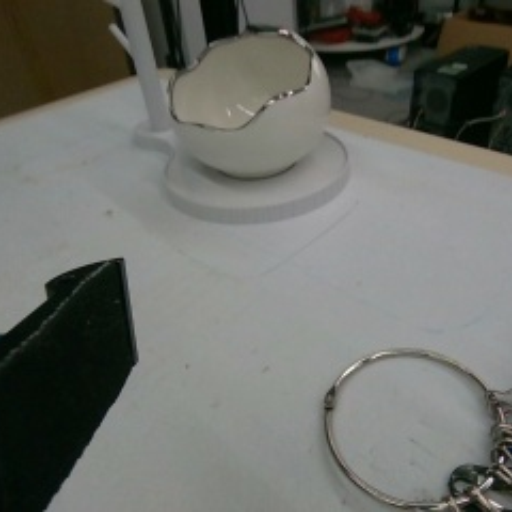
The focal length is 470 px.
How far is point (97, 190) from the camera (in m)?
0.43
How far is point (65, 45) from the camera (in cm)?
176.3
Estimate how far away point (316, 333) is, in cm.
27.0
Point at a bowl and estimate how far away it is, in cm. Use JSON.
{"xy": [250, 97], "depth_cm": 42.9}
